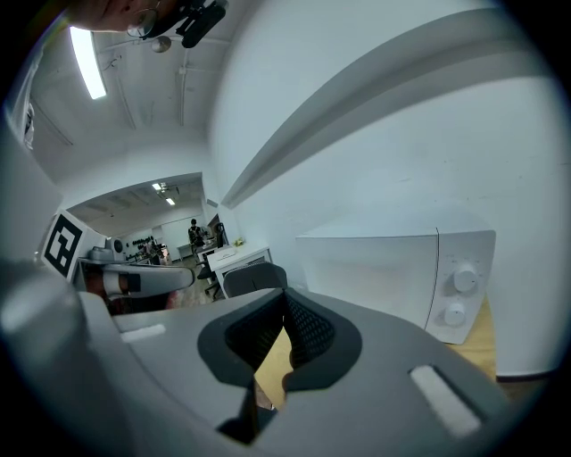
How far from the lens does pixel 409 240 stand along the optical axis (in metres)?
0.17

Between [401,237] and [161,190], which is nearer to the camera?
[401,237]

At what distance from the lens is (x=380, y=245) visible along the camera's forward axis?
21.7cm

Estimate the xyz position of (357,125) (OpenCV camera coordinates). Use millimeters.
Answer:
(291, -398, 430)

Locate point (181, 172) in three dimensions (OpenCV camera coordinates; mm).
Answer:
(-1755, -879, 1876)

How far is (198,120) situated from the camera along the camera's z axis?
1892mm

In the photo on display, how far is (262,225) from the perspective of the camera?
4.586 ft

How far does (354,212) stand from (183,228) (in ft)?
20.20

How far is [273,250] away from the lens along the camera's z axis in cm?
136.0

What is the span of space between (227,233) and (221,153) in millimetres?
1315

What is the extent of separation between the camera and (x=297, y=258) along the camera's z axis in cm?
104.2

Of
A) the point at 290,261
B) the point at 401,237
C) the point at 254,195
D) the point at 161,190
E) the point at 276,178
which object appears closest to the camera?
the point at 401,237

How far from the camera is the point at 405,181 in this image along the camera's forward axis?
365 mm

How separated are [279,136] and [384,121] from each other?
0.51 meters

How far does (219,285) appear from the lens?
7.076 feet

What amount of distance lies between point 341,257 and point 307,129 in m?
0.67

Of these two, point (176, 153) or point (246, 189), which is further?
point (176, 153)

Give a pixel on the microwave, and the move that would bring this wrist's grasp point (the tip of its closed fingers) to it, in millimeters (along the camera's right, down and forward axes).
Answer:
[402,278], offset (226, 47, 86)
